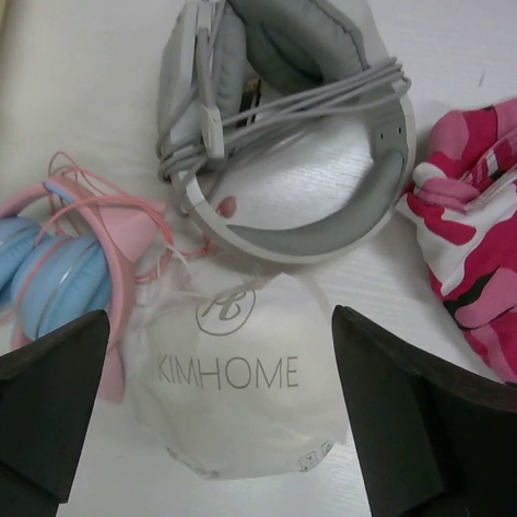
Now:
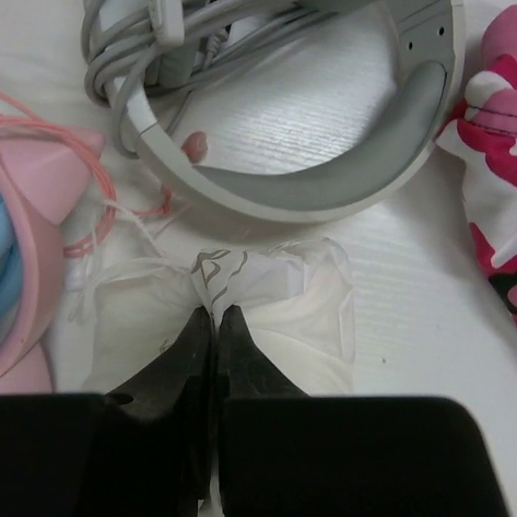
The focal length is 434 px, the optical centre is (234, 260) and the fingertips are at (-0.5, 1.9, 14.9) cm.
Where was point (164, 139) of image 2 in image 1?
[208, 208]
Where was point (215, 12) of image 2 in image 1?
[243, 136]
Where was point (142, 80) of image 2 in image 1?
[196, 173]
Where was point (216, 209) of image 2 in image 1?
[241, 255]
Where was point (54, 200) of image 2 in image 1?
[133, 246]
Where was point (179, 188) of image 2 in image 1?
[216, 238]
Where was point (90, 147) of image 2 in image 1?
[158, 211]
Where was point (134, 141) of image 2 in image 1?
[188, 208]
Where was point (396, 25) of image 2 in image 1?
[372, 120]
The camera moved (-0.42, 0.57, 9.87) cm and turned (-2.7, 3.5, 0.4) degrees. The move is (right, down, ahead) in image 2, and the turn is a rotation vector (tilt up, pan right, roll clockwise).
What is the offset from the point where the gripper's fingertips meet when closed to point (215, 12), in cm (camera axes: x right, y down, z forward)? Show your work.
In image 1: (243, 136)
Lens distortion: small
With the camera's turn undone = (243, 136) rotated by (2.7, -3.5, -0.4) degrees = (215, 113)
Parallax in y = 113 − 12 = 101 px
Pixels from centre = 113 − 260 = -147 px
Depth = (focal length × move down − pixels from centre × move ahead) / parallax = (434 × 0.57 − (-147) × 9.87) / 101 = (247.38 − (-1450.89)) / 101 = 1698.27 / 101 = 16.8 cm
Right of the camera = (x − centre x) × depth / focal length = (215 − 234) × 16.8 / 434 = -0.7 cm
Down from the camera = (y − centre y) × depth / focal length = (12 − 260) × 16.8 / 434 = -9.6 cm
From the fingertips = (right, down, depth) − fingertips = (-0.7, -9.6, 16.8) − (-0.5, 1.9, 14.9) = (-0.2, -11.5, 1.9) cm
Would the fingertips close on that exact spot? no
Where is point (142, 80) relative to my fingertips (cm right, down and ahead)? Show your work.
In image 1: (196, 173)
Lens distortion: small
With the camera's turn undone = (196, 173) rotated by (2.7, -3.5, -0.4) degrees = (168, 151)
Parallax in y = 151 − 80 = 71 px
Pixels from centre = 151 − 260 = -109 px
Depth = (focal length × move down − pixels from centre × move ahead) / parallax = (434 × 0.57 − (-109) × 9.87) / 71 = (247.38 − (-1075.83)) / 71 = 1323.21 / 71 = 18.6 cm
Right of the camera = (x − centre x) × depth / focal length = (142 − 234) × 18.6 / 434 = -3.9 cm
Down from the camera = (y − centre y) × depth / focal length = (80 − 260) × 18.6 / 434 = -7.7 cm
From the fingertips = (right, down, depth) − fingertips = (-3.9, -7.7, 18.6) − (-0.5, 1.9, 14.9) = (-3.4, -9.6, 3.7) cm
Would the fingertips close on that exact spot? no
